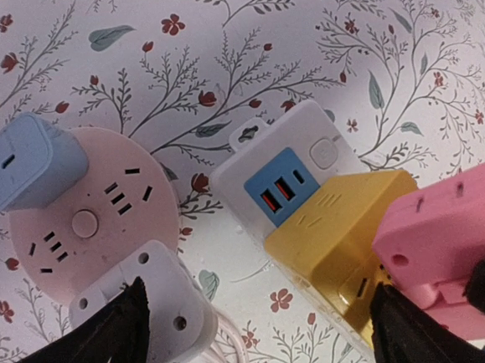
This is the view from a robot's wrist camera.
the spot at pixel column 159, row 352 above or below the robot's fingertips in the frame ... Below.
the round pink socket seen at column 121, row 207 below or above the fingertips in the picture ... Above.
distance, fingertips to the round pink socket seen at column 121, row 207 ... 8 cm.
